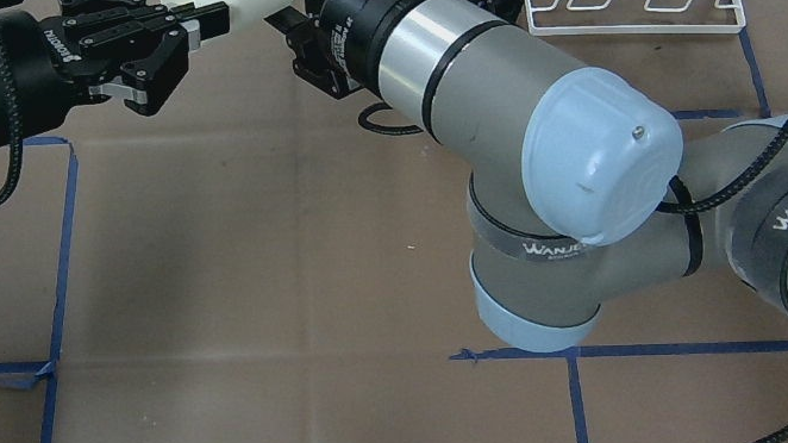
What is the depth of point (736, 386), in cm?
75.8
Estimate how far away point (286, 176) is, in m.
0.87
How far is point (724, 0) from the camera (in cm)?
91.0
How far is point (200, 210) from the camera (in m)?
0.86
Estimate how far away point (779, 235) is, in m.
0.42
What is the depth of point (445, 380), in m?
0.77
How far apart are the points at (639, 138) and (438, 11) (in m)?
0.13
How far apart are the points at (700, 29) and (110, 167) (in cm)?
65.4
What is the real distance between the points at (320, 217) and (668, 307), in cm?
34.2
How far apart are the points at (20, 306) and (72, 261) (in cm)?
6.5
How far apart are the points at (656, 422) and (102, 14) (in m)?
0.60
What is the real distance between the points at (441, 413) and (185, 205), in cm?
32.2
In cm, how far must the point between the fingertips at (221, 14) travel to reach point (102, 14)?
8.2
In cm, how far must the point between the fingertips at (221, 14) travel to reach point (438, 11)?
16.6
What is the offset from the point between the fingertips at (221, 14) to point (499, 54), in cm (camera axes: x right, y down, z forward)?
15.0, 4.2, -14.4
